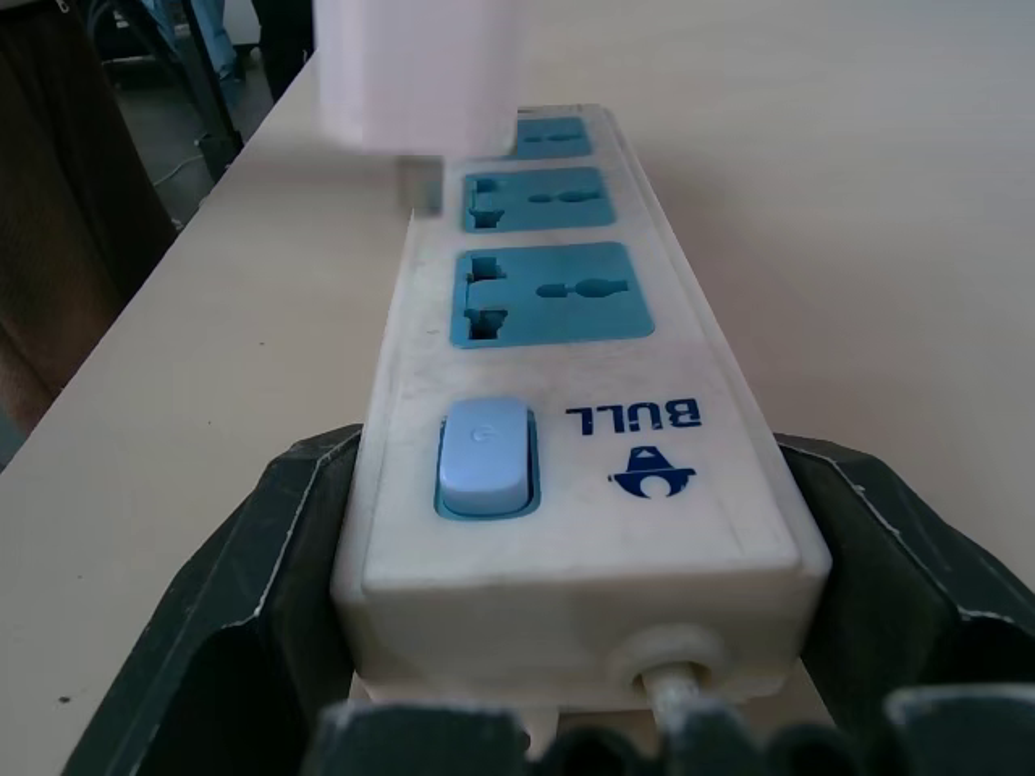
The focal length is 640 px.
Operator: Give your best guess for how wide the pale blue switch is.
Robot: 10mm
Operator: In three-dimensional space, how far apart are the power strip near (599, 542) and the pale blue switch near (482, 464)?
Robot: 16mm
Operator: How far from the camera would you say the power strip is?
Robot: 69mm
